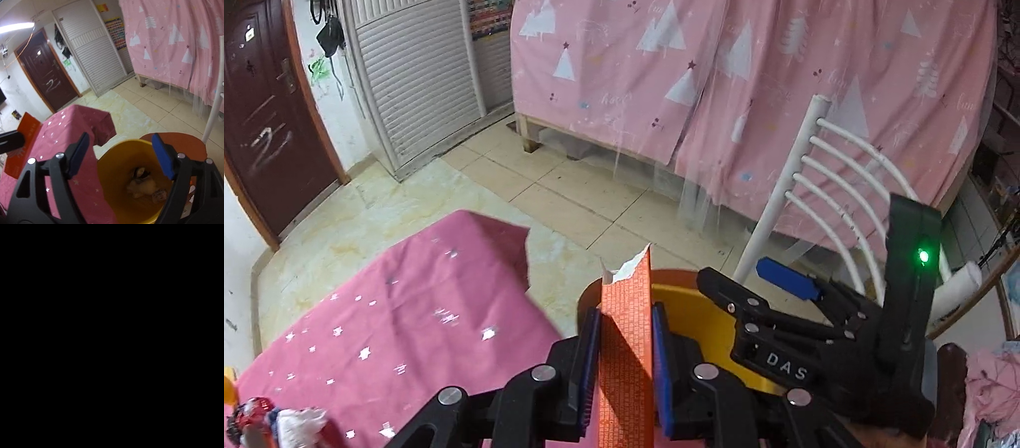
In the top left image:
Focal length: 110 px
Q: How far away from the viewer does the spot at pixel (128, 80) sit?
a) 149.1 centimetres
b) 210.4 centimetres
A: b
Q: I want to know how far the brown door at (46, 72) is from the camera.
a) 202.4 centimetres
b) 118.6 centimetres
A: a
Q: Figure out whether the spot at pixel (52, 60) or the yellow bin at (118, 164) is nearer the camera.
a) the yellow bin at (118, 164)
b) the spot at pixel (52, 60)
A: a
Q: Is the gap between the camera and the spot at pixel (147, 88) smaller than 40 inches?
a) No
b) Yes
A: a
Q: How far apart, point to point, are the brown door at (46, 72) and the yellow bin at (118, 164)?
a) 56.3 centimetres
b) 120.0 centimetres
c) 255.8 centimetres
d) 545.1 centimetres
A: c
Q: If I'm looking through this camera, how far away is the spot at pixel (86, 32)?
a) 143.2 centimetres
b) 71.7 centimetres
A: a
